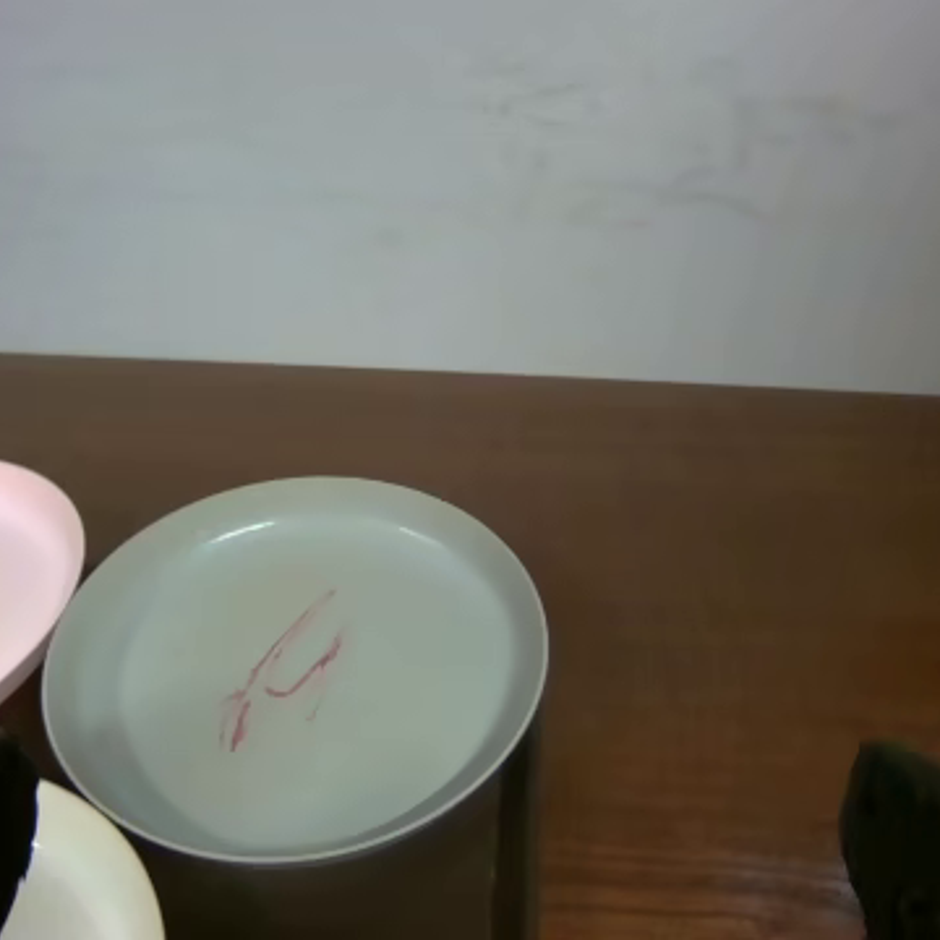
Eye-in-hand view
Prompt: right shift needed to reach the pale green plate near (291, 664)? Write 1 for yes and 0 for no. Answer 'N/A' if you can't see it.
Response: 0

